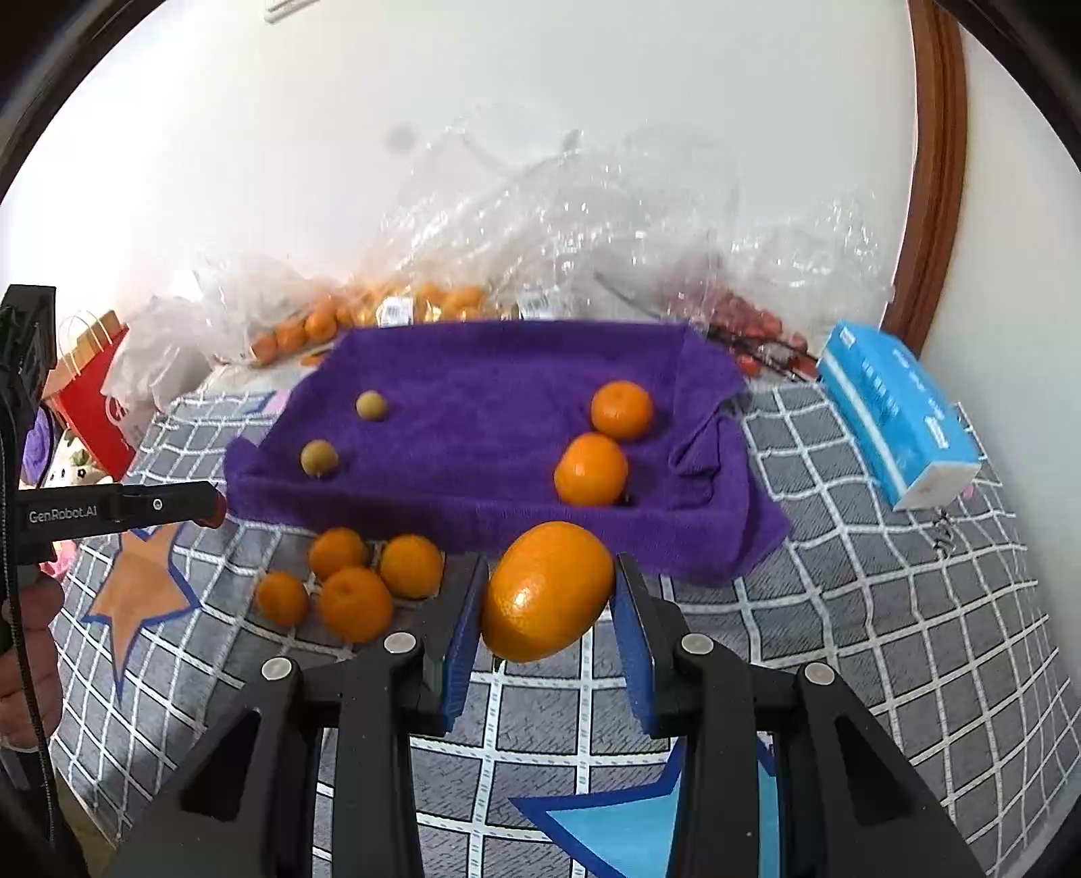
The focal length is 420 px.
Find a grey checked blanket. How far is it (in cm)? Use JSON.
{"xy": [876, 583], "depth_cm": 18.0}
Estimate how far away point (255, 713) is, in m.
0.05
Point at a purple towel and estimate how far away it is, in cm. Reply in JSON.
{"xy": [490, 404], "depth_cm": 32.3}
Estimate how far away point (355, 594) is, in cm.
18.5
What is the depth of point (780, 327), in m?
0.35
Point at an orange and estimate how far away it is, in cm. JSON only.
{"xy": [549, 586], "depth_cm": 10.0}
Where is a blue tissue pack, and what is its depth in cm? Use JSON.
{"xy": [906, 440], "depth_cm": 20.4}
